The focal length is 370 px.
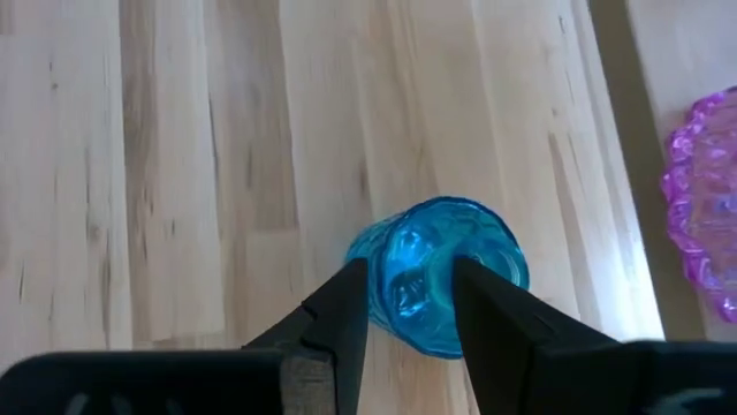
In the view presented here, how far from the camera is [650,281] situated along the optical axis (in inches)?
10.58

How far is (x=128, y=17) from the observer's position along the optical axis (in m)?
0.207

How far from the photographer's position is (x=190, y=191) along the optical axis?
0.202 meters

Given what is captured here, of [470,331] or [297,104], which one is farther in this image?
[297,104]

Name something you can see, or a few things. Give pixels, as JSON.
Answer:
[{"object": "teal vase", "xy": [437, 277]}, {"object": "purple vase", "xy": [703, 208]}]

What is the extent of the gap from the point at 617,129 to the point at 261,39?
0.262 meters

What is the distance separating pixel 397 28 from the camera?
0.816ft

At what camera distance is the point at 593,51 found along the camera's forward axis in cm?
28.8

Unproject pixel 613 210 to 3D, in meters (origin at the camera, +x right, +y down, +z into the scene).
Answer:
(0.172, 0.002, 0.270)

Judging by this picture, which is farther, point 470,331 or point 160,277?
point 160,277

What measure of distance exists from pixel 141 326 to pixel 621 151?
1.094 feet

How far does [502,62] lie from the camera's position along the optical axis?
26.5cm

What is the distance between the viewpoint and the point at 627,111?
0.287 m

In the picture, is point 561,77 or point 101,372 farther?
point 561,77

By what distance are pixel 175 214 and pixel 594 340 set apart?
0.655 ft

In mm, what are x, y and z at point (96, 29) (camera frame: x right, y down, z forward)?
(-153, -97, 202)

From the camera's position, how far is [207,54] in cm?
21.5
